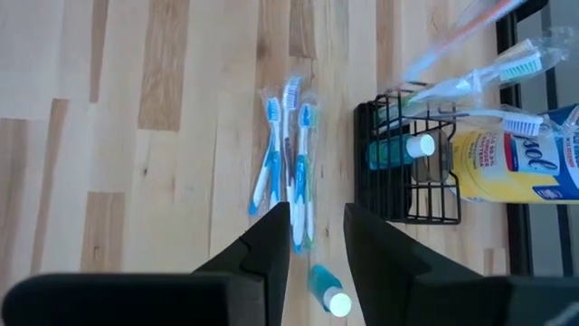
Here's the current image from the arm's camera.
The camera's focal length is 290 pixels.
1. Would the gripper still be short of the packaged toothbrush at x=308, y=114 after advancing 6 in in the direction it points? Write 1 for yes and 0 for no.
1
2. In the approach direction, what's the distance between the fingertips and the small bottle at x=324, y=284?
15.4 cm
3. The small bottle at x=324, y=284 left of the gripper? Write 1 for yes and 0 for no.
0
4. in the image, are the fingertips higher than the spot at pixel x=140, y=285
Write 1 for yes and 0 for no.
1
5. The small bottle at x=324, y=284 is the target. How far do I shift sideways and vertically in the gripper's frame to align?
2.7 cm to the right and 17.6 cm down
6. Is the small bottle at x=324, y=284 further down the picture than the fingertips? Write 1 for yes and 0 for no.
1
